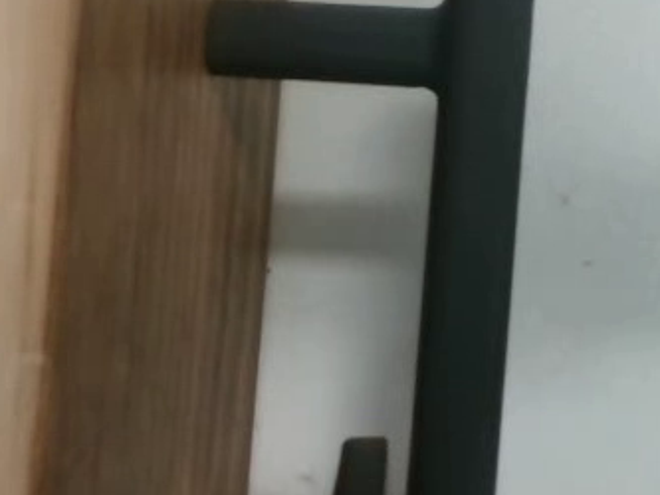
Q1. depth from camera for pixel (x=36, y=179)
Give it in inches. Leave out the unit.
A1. 5.4

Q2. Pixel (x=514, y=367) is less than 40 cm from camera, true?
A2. yes

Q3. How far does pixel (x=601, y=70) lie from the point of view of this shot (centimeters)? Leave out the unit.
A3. 26.8

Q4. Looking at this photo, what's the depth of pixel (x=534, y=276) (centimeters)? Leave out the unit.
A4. 26.9

